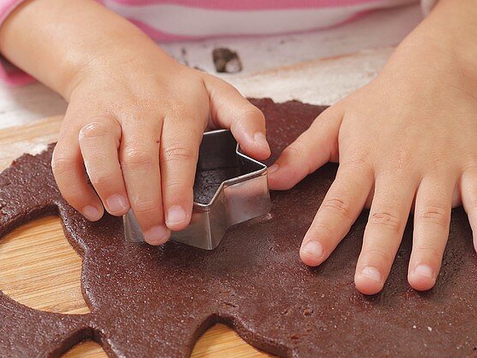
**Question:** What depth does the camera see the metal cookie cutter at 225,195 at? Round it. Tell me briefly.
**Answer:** The depth is 54cm.

